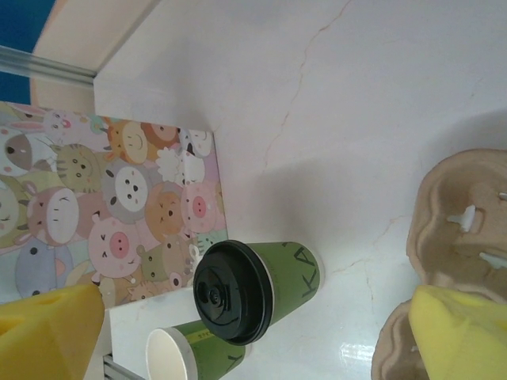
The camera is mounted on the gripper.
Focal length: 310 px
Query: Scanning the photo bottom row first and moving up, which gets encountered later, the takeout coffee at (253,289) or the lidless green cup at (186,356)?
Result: the takeout coffee
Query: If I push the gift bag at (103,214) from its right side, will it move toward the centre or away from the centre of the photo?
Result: away from the centre
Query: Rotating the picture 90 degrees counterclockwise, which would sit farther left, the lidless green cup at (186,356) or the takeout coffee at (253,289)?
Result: the takeout coffee
